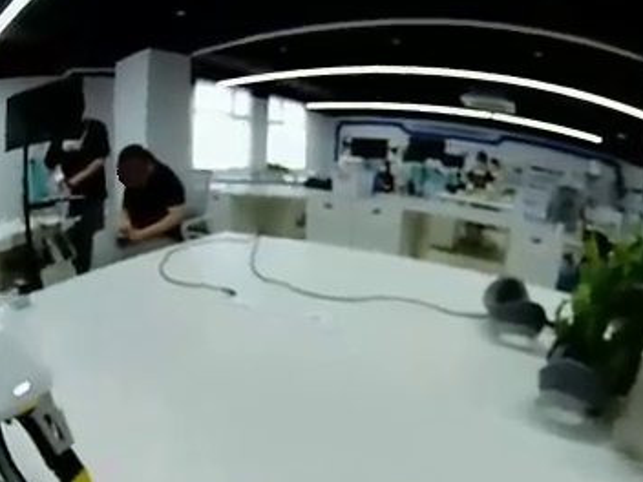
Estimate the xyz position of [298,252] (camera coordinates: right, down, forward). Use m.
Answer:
(-0.068, 0.036, 1.159)

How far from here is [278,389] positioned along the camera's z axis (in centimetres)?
44.6

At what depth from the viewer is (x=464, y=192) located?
5371 mm

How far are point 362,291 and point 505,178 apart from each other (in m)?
5.277

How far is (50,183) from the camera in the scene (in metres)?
1.598

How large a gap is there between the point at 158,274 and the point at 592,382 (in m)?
0.918

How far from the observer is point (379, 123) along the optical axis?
5.894m

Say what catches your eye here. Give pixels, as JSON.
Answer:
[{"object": "dark cable", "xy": [300, 291]}]

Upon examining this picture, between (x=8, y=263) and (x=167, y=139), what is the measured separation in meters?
2.545

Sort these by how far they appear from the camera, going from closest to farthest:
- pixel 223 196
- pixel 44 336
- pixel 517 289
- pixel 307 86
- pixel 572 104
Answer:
1. pixel 44 336
2. pixel 517 289
3. pixel 223 196
4. pixel 572 104
5. pixel 307 86

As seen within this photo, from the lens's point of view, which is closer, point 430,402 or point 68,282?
point 430,402

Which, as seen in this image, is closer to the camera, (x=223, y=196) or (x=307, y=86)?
(x=223, y=196)

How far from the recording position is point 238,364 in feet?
1.641

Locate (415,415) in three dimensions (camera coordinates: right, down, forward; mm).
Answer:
(112, 197, 404)

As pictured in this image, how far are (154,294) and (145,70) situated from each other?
146.67 inches

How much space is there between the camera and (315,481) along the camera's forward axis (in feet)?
0.978

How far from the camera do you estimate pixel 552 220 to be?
9.299 ft

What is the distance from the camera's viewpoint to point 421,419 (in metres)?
0.399
